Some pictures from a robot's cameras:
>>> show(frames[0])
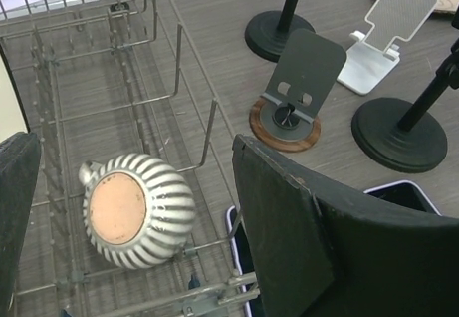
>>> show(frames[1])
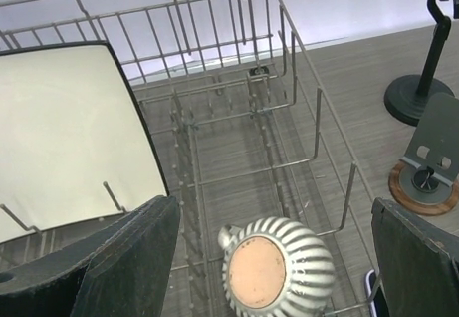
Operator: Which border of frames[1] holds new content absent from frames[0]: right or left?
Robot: left
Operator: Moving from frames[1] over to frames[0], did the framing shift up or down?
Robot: down
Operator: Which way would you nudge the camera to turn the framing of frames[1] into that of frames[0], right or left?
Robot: right
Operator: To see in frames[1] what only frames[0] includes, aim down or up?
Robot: down
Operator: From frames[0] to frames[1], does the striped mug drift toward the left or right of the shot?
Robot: right
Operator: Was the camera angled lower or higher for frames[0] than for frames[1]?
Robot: lower
